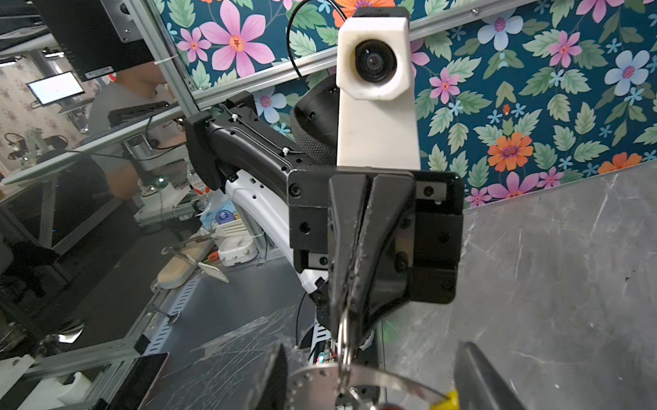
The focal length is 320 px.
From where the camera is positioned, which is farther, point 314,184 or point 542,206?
point 542,206

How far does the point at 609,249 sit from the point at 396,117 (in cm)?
54.6

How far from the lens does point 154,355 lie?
696 mm

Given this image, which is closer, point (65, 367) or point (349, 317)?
point (349, 317)

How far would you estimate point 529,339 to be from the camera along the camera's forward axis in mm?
441

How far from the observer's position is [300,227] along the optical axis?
19.2 centimetres

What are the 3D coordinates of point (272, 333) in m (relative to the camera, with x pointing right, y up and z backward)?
(-0.098, -0.222, -0.633)

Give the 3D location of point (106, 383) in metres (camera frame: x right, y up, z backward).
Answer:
(-0.412, -0.311, -0.695)

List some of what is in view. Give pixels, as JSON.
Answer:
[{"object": "keyring", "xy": [390, 381]}]

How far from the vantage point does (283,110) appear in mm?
696

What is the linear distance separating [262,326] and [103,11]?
2.248 feet

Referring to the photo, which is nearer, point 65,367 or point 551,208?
point 551,208

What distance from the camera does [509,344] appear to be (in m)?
0.448

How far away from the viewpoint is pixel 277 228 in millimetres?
457

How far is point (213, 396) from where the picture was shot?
0.581 m

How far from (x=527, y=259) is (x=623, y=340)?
172 mm

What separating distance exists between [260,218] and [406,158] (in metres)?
0.315

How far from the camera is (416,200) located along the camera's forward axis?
18.5cm
